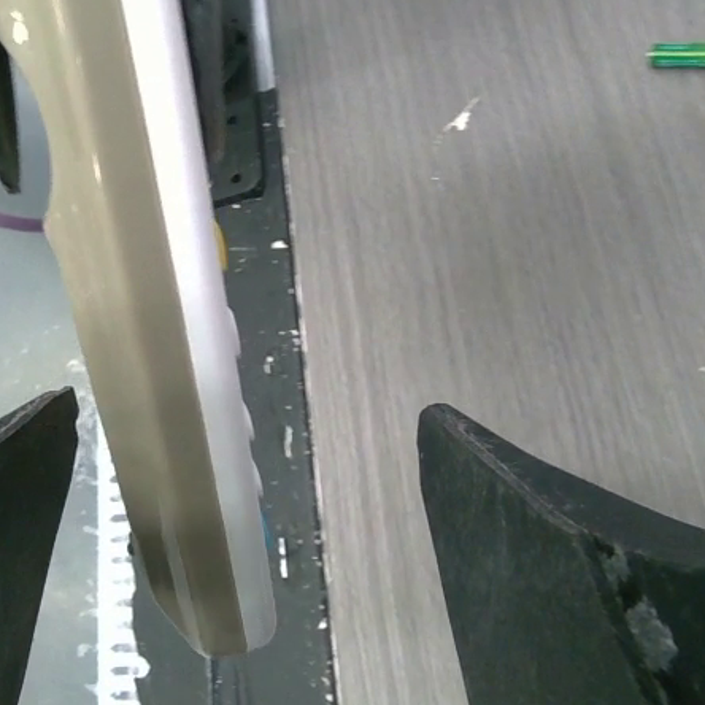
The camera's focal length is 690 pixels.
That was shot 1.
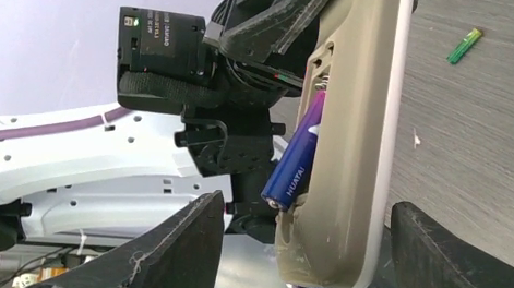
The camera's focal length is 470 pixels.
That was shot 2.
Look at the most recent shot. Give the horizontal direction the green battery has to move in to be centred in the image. left
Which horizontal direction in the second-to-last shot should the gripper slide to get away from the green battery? left
